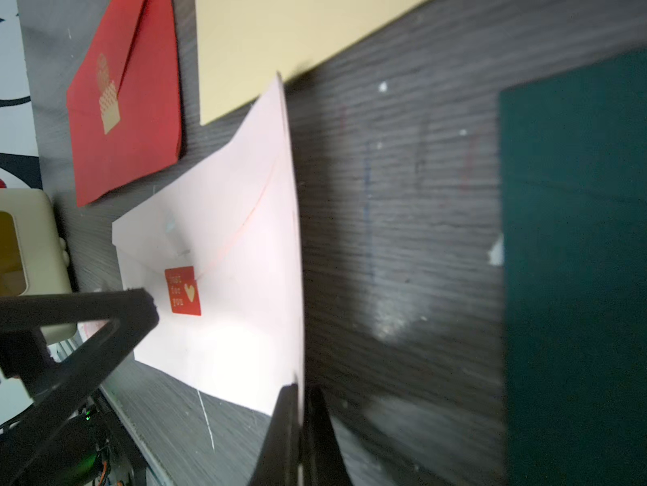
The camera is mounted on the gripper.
<question>how far is the surface at (68, 250) from the surface at (434, 14) in real life
Give it in inches. Use a full sentence.</question>
<answer>Measured point to point, the surface at (434, 14) and the surface at (68, 250) are 18.1 in apart.</answer>
<question>Range to the surface at (404, 270)? Give it in inches. Use a full sentence.</question>
<answer>From the viewpoint of this photo, the surface at (404, 270) is 2.9 in away.</answer>
<question>What depth does the camera see the surface at (434, 14) at? Give it in inches. Use a full sentence.</question>
<answer>The surface at (434, 14) appears at a camera distance of 2.5 in.</answer>
<question>Which is farther from the spot the photo was taken from, the surface at (111, 96) or the surface at (530, 246)? Use a full sentence.</question>
<answer>Measured from the camera, the farther of the surface at (111, 96) and the surface at (530, 246) is the surface at (111, 96).</answer>
